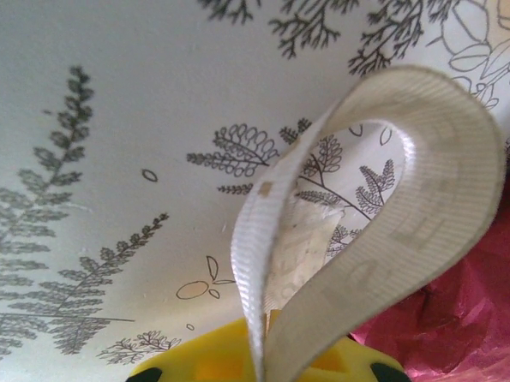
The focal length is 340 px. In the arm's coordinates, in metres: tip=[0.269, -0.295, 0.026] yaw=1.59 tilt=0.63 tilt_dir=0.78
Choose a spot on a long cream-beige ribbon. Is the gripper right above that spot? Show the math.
Long cream-beige ribbon: pixel (440, 209)
Spot straight below the gripper: (248, 294)
Gap right in the picture ≈ 0.035 m
Gap up in the picture ≈ 0.042 m
Picture right, in the arm's axes = (cos(yaw), sin(yaw)) = (cos(1.59), sin(1.59)) = (-0.019, 1.000)
Picture up, in the arm's axes = (-sin(yaw), cos(yaw)) = (-1.000, -0.019)
Move = gap right · picture right + gap up · picture up = 0.035 · (-0.019, 1.000) + 0.042 · (-1.000, -0.019) = (-0.043, 0.034) m
New position = tip + move = (0.269, -0.295) + (-0.043, 0.034) = (0.226, -0.261) m
Length of the move = √((-0.043)² + 0.034²) = 0.055 m
Lined up (within 0.02 m)? 0.055 ≥ 0.02, so no
